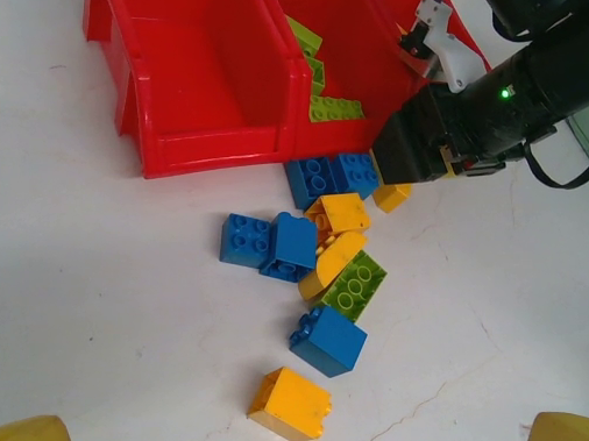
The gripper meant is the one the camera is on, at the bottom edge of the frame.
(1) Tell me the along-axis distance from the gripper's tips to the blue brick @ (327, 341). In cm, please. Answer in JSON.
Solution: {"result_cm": 19.2}
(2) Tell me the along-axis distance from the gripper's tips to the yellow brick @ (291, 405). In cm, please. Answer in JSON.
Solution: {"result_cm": 15.1}
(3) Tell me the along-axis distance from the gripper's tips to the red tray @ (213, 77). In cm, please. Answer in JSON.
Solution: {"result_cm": 35.9}
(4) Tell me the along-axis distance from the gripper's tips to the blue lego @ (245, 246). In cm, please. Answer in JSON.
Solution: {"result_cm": 22.9}
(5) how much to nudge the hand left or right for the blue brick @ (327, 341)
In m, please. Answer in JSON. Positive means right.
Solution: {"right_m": 0.022}
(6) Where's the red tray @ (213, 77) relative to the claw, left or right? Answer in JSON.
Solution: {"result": "left"}
